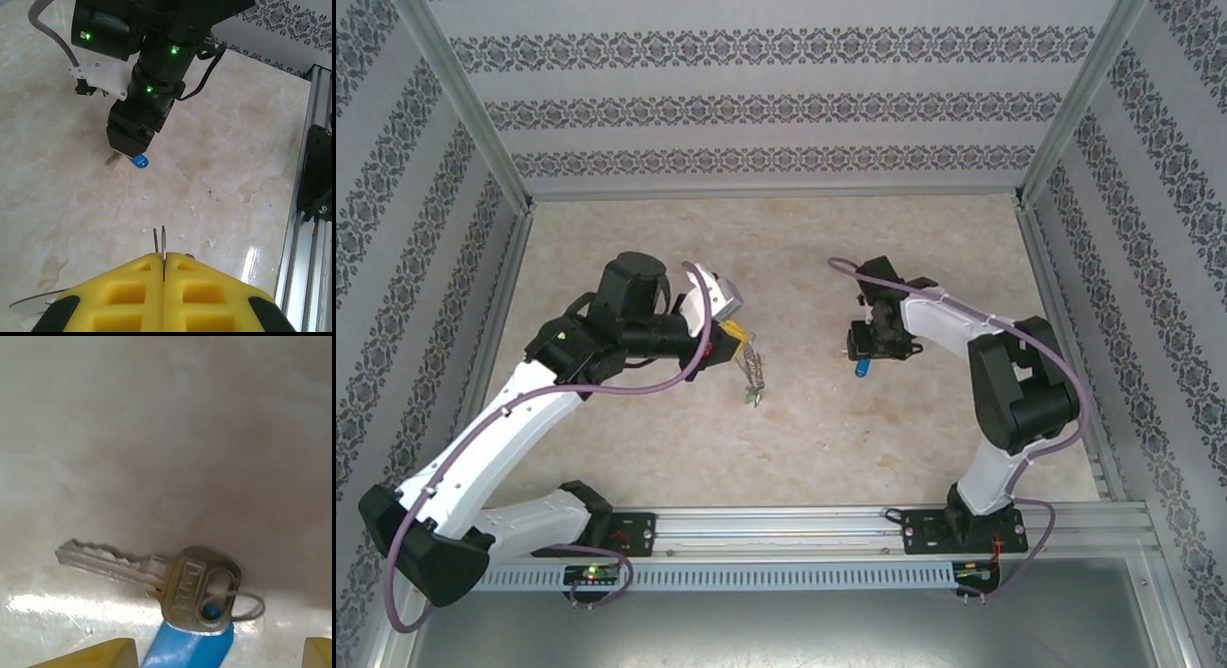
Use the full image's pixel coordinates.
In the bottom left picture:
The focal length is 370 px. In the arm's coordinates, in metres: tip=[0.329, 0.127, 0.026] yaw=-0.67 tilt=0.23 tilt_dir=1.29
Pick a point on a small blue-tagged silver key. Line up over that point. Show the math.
Small blue-tagged silver key: at (198, 587)
Where the gripper would land: (224, 627)
Gap right in the image ≈ -0.007 m
Gap up in the image ≈ 0.012 m
Image right, in the arm's axes = (cos(yaw), sin(yaw)) = (cos(-0.67), sin(-0.67)) = (0.784, -0.621)
Image up, in the arm's axes = (-sin(yaw), cos(yaw)) = (0.621, 0.784)
Move = gap right * image right + gap up * image up = -0.007 * (0.784, -0.621) + 0.012 * (0.621, 0.784) = (0.002, 0.014) m
Goal = tip + move = (0.329, 0.127) + (0.002, 0.014) = (0.331, 0.141) m
Length of the move = sqrt(0.002^2 + 0.014^2) = 0.014 m
Lined up before the move (within 0.02 m)? 0.014 < 0.02, so yes
